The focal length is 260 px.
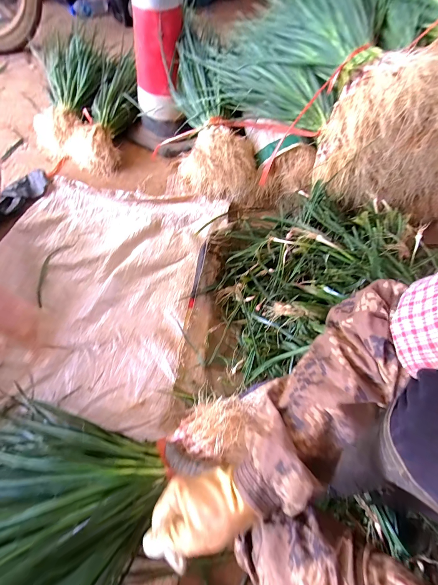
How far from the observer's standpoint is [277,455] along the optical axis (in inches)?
9.90

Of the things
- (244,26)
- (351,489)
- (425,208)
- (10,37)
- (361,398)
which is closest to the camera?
(361,398)

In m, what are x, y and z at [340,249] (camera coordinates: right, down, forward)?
(0.262, -0.092, 0.563)

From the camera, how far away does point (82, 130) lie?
80.3 cm

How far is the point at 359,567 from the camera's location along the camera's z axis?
0.234 m

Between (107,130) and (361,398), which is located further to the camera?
(107,130)

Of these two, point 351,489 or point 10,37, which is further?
point 10,37

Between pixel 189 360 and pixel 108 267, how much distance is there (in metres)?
0.344

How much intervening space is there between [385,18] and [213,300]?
0.745 meters

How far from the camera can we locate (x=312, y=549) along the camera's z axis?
253 millimetres

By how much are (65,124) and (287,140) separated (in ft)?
2.252

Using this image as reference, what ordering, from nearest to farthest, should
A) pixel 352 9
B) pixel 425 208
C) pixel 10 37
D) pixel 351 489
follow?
pixel 351 489 < pixel 352 9 < pixel 425 208 < pixel 10 37

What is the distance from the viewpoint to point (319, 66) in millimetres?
616

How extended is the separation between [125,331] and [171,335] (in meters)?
0.108

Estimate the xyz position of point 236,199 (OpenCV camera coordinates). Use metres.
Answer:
(0.055, -0.295, 0.836)

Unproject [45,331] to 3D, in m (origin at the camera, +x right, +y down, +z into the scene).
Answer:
(-0.393, 0.088, 0.592)

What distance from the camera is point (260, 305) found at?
2.127ft

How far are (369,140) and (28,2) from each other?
4.736ft

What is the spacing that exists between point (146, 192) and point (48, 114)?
412 millimetres

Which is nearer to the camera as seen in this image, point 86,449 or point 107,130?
point 86,449

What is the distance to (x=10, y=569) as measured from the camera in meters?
0.291

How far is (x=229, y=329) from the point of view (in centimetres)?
64.5

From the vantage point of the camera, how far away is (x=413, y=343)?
0.770 feet
